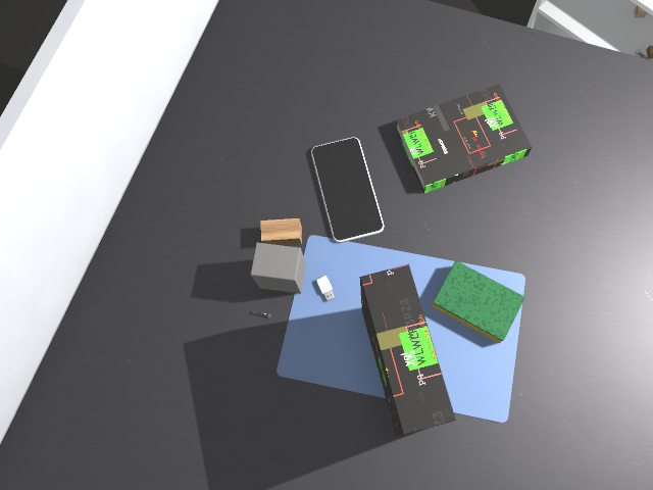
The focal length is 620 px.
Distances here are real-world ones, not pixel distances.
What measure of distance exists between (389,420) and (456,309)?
17.5 cm

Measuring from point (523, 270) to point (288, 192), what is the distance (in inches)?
14.44

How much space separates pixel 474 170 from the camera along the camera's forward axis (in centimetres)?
91.1

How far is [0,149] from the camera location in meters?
0.68

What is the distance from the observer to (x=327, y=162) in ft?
3.08

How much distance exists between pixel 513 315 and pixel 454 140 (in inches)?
10.81

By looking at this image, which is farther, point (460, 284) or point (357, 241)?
point (357, 241)

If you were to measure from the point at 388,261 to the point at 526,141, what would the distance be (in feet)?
0.90

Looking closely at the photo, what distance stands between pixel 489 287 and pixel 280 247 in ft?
0.96

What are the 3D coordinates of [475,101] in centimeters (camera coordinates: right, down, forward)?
(22.8, -21.9, 93.4)

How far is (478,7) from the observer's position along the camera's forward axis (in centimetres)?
208.2

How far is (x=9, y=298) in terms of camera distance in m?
0.78

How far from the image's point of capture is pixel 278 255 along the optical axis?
2.713ft

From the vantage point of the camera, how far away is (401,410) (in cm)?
64.3

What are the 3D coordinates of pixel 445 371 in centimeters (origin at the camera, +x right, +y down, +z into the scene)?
(16.3, 17.3, 84.2)

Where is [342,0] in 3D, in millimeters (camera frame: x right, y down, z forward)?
(27, -412, 1039)

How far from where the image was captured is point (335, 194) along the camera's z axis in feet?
3.03

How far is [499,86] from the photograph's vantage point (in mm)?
939

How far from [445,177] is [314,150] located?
8.01 inches
